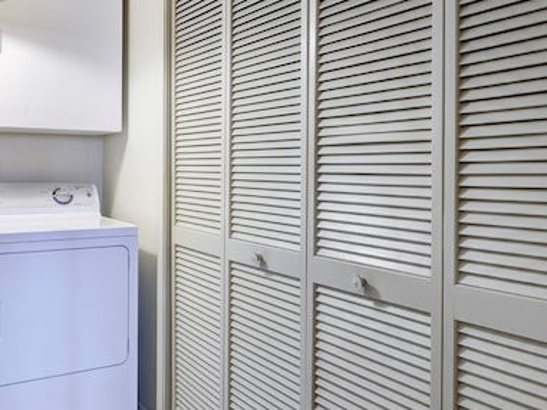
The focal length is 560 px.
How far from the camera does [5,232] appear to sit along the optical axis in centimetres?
214

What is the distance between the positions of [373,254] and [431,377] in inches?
12.7

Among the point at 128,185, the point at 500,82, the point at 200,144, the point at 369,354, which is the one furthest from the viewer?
the point at 128,185

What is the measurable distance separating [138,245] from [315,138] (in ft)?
4.35

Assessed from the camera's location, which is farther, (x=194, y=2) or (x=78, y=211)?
(x=78, y=211)

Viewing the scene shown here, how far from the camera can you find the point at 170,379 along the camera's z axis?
8.09 feet

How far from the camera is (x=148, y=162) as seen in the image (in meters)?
2.53

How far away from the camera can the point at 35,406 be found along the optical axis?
2232mm

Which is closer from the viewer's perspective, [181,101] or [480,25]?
[480,25]

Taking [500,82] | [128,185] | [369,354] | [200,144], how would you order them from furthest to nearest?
[128,185] > [200,144] > [369,354] > [500,82]

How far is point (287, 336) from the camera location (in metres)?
1.78

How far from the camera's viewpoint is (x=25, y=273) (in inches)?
86.5

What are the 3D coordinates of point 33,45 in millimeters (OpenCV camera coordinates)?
(-1075, -718, 2421)

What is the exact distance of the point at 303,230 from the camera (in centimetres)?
168

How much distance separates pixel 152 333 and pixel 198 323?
1.39 feet

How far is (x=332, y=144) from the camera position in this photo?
159 cm

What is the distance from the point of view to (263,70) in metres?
1.84

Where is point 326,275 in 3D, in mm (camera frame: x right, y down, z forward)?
(148, 201, 1610)

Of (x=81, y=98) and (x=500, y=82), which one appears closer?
(x=500, y=82)

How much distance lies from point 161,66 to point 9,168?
1029 mm

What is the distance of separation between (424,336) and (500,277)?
0.25m

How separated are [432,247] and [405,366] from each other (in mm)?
308

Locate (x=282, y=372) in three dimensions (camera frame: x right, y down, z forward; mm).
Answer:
(25, 530, 1799)
